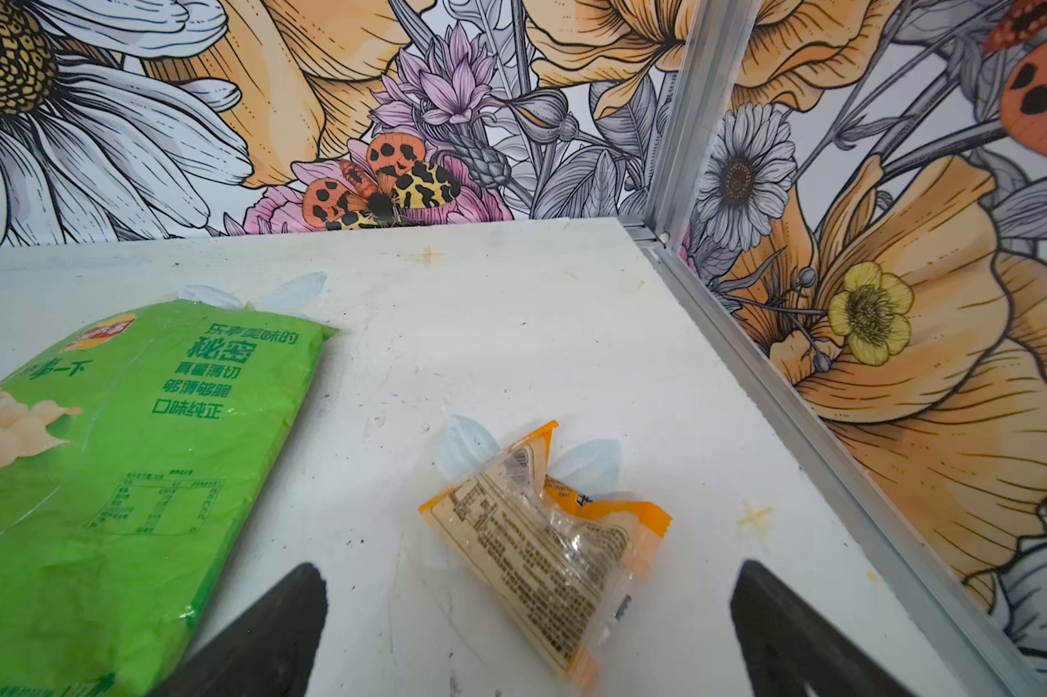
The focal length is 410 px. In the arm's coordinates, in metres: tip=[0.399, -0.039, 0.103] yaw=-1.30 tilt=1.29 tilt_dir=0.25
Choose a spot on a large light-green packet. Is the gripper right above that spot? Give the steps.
Large light-green packet: at (109, 464)
Spot straight below the gripper: (510, 688)
Offset right in the image ≈ -0.194 m
Offset up in the image ≈ 0.080 m
Image right, in the arm's axes = (cos(yaw), sin(yaw)) = (cos(-1.30), sin(-1.30)) = (0.267, -0.964)
Image up, in the arm's axes = (-sin(yaw), cos(yaw)) = (0.964, 0.267)
Move = offset right × image right + offset up × image up = -0.194 × (0.267, -0.964) + 0.080 × (0.964, 0.267) = (0.025, 0.208) m
Target = tip + move = (0.399, -0.039) + (0.025, 0.208) = (0.424, 0.169) m
Length of the move = √(0.025² + 0.208²) = 0.209 m
Lined up (within 0.02 m)? 0.209 ≥ 0.02, so no
